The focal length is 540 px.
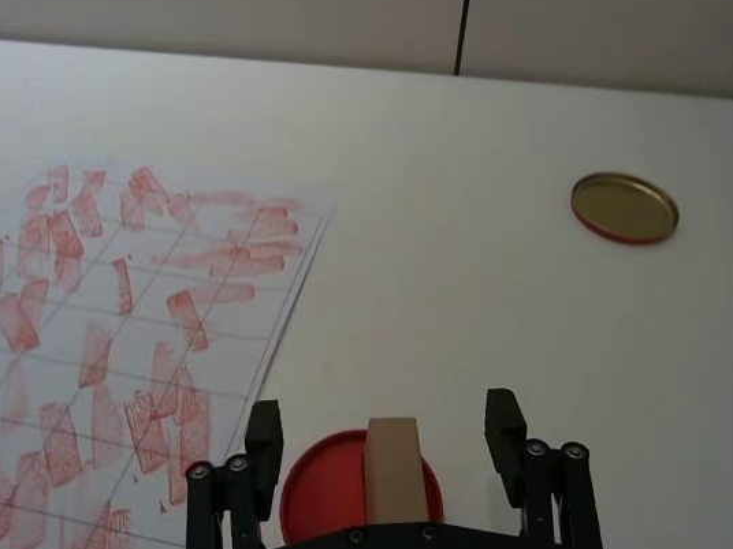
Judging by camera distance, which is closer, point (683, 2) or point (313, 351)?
point (313, 351)

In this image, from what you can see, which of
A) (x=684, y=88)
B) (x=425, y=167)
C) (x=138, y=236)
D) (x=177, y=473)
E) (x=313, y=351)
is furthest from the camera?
(x=684, y=88)

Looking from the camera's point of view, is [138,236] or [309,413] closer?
[309,413]

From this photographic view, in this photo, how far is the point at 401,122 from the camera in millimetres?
385

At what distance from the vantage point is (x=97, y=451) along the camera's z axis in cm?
23.9

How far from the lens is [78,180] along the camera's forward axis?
13.62 inches

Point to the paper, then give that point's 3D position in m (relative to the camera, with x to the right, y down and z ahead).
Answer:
(99,343), at (-0.135, 0.035, 0.273)

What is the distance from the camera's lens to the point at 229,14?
441 millimetres

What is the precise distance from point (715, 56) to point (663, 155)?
4.56 inches

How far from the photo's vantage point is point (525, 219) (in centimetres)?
32.5

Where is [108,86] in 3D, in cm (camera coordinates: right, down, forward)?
(-19.9, -14.6, 41.5)

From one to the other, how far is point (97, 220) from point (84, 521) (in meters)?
0.176

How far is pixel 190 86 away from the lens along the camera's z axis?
1.364 feet

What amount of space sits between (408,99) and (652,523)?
31.1cm

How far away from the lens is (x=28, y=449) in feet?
0.783

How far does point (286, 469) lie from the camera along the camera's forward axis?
23.3 centimetres

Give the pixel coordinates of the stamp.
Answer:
[394,466]

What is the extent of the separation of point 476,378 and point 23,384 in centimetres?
21.8

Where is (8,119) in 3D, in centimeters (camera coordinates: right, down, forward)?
(-25.8, -11.2, 38.7)
